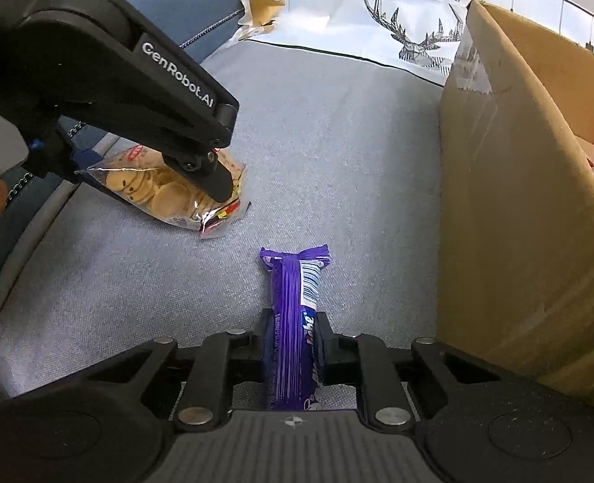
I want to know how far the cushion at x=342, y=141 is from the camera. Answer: 0.270 metres
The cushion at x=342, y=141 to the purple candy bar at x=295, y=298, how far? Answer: 0.173 metres
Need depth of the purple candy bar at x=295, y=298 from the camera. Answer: 0.139 metres
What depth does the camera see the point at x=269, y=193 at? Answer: 0.230 metres
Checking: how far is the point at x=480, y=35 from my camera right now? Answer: 0.182 metres
